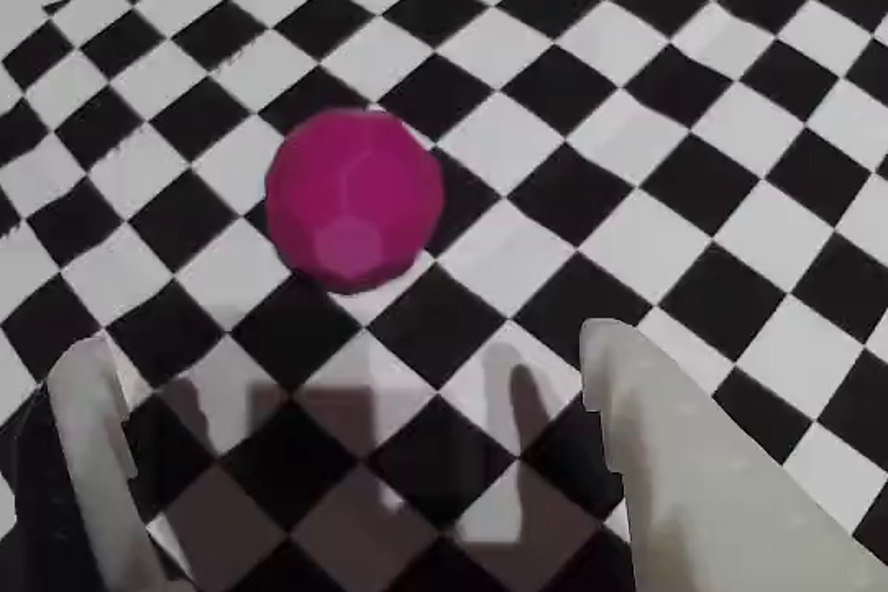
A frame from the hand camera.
Is the breadth of the pink ball smaller than 0.8 inches? Write 1 for yes and 0 for no.
=> 0
